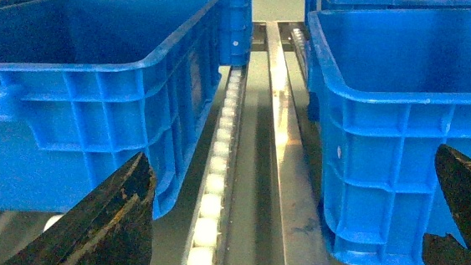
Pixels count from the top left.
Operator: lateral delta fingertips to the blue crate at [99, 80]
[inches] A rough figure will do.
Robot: left by 5
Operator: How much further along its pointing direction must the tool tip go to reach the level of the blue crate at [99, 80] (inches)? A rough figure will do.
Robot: 6
